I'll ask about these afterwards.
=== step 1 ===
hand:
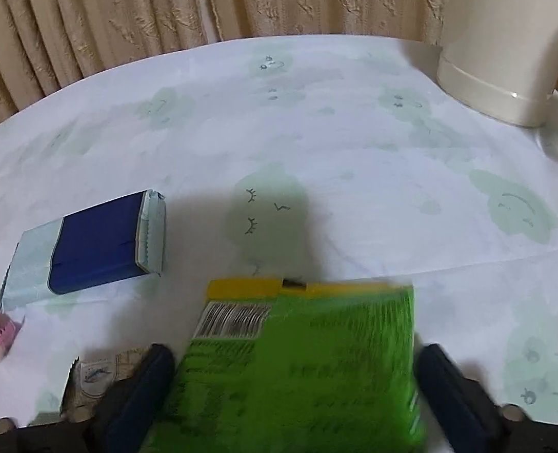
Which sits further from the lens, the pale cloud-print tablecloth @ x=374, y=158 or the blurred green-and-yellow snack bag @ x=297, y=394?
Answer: That would be the pale cloud-print tablecloth.
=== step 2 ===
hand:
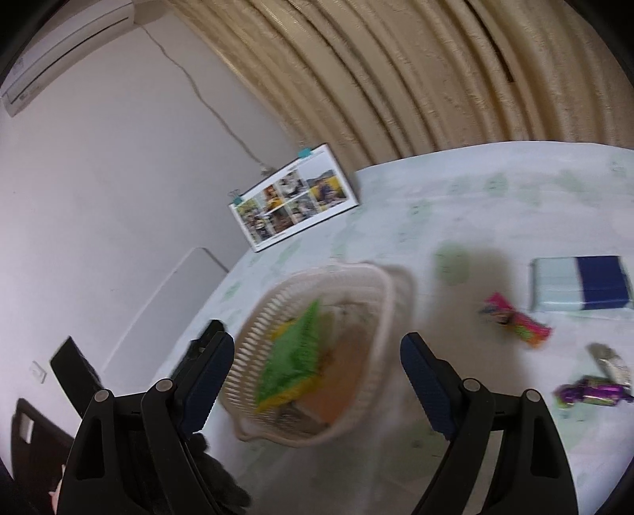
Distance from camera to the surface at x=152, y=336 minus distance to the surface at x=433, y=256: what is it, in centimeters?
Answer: Approximately 57.9 cm.
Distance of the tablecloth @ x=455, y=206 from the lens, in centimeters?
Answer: 30.2 cm.
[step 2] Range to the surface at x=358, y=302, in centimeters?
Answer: It's 23.6 cm away.
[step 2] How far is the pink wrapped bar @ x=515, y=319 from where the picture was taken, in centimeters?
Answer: It's 14.6 cm away.
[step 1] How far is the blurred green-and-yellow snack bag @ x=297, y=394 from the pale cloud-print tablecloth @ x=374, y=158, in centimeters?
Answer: Around 15.0 cm.
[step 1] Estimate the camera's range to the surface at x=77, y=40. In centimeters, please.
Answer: Roughly 56.9 cm.
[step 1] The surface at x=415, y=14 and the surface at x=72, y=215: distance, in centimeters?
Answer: That's roughly 83.6 cm.
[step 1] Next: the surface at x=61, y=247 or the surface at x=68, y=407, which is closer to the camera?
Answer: The surface at x=68, y=407.
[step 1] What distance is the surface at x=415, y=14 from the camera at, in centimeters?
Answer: 61.3 cm from the camera.
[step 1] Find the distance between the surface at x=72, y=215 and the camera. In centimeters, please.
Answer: 16.8 cm, roughly.
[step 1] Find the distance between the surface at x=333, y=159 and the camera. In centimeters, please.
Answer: 19.4 cm.
